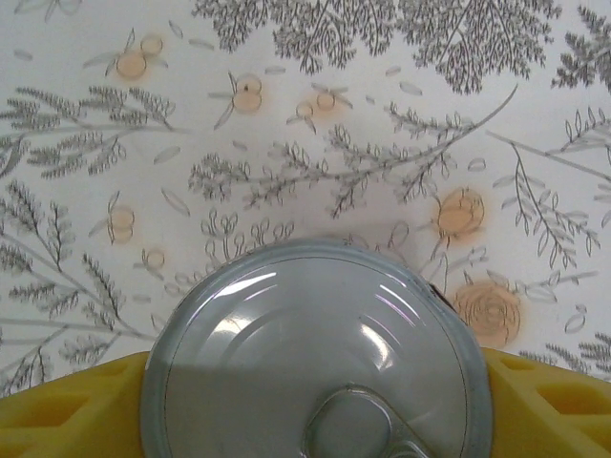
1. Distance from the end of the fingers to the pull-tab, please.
Around 20 millimetres.
